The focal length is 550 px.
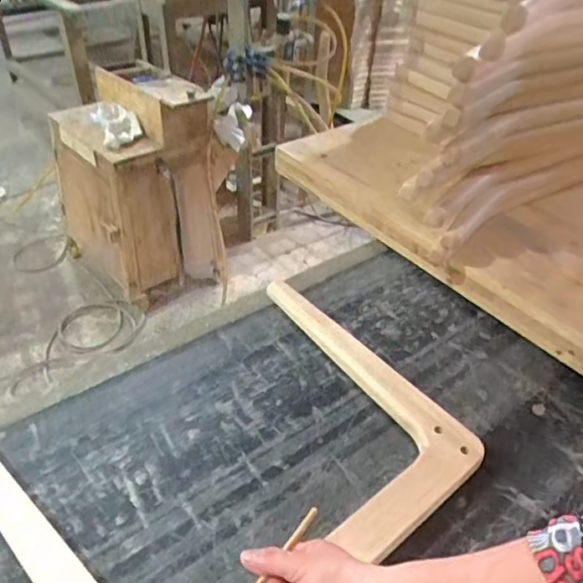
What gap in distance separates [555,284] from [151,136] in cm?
117.8

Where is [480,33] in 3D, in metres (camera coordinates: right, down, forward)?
(0.344, -0.470, 1.001)

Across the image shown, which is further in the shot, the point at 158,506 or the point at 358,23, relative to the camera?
the point at 358,23

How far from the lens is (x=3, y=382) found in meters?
1.64

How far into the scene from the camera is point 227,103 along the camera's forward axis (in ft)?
5.69

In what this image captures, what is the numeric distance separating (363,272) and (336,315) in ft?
0.39

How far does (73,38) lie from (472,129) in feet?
6.30

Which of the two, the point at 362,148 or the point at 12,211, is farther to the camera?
the point at 12,211

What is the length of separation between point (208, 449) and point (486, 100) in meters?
0.63

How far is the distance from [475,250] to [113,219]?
1130 mm

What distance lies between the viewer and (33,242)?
2096 mm

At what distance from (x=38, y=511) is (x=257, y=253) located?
1.57 m

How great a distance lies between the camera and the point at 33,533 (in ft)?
1.94

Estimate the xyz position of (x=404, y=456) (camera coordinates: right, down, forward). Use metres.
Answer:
(0.147, 0.216, 0.716)

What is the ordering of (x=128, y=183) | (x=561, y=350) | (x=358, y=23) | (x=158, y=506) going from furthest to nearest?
(x=358, y=23) > (x=128, y=183) > (x=561, y=350) > (x=158, y=506)

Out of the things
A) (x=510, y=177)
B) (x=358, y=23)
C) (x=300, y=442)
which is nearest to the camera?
(x=300, y=442)

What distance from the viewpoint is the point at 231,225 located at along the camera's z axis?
7.216 ft

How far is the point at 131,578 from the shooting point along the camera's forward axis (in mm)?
582

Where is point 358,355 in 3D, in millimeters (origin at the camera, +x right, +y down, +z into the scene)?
(97, 93, 799)

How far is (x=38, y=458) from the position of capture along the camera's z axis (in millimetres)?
685

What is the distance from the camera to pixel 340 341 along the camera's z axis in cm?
81.8

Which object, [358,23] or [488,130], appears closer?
[488,130]

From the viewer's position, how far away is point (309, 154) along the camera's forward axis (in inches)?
44.13
